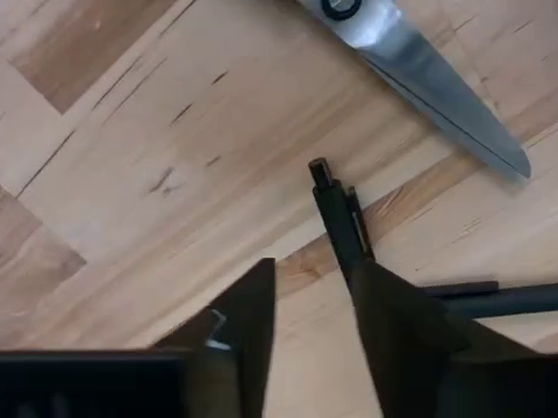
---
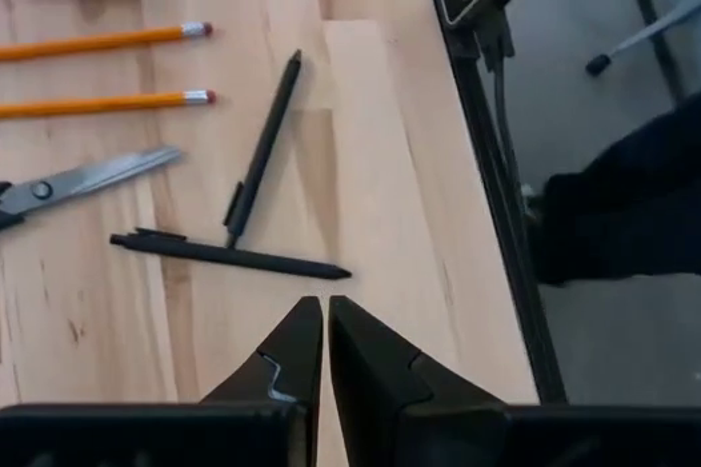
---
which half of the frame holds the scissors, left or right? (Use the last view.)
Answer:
left
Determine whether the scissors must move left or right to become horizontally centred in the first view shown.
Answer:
left
